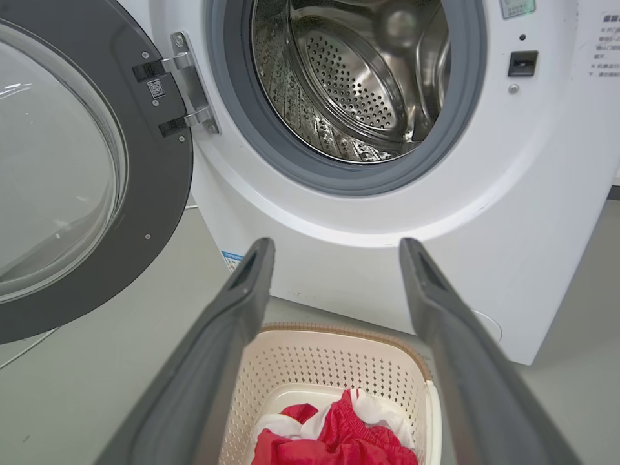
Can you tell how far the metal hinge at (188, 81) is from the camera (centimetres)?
45.4

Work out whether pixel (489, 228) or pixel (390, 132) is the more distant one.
pixel (390, 132)

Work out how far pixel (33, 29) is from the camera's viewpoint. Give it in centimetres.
32.9

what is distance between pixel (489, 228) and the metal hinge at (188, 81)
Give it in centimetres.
44.8

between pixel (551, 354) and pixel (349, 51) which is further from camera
pixel (349, 51)

